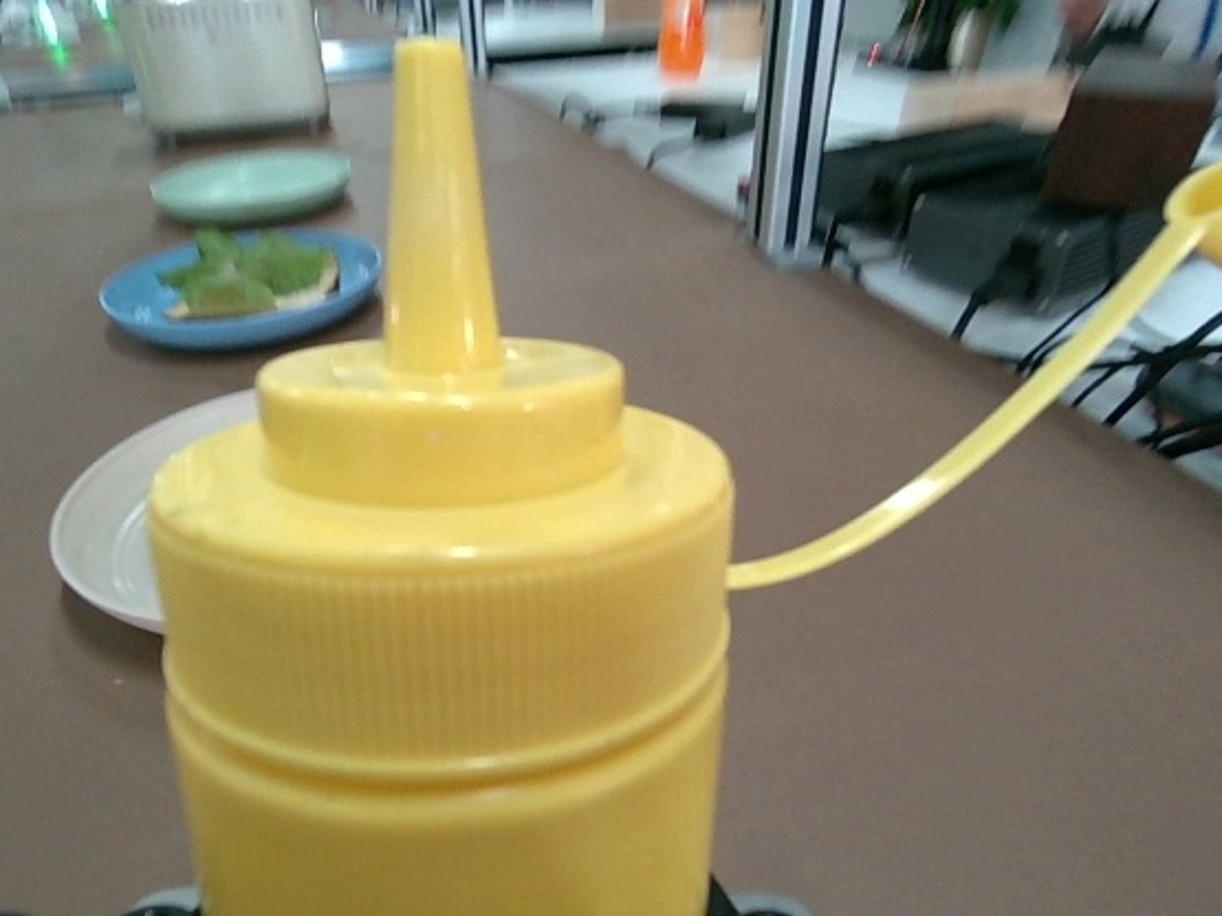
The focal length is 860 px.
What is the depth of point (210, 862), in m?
0.080
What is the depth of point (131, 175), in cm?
100.4
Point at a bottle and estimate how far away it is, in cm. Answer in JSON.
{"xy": [448, 663], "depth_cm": 6.5}
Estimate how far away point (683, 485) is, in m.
0.075
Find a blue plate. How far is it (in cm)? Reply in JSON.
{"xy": [139, 309], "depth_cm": 59.2}
